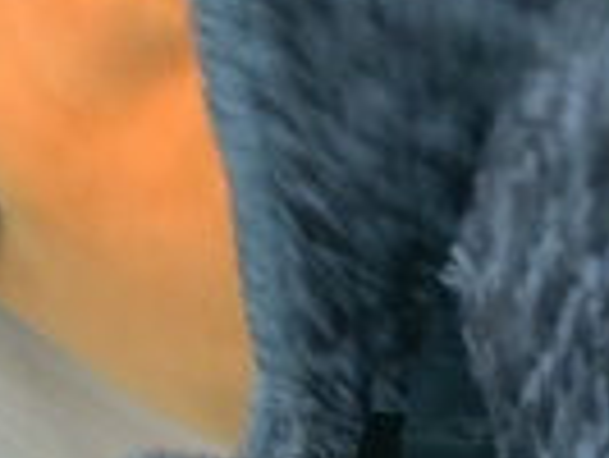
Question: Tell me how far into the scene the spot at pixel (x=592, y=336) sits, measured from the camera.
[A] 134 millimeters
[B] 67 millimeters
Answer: B

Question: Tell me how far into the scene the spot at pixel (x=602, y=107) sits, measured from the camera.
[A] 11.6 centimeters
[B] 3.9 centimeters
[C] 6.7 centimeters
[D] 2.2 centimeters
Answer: C

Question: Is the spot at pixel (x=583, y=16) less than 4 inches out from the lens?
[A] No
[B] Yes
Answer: B

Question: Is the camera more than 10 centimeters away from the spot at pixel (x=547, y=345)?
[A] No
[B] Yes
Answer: A

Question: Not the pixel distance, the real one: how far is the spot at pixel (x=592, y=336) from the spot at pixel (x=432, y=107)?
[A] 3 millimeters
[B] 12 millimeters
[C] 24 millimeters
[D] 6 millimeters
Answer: C

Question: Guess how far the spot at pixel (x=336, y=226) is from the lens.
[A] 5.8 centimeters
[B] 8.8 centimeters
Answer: B

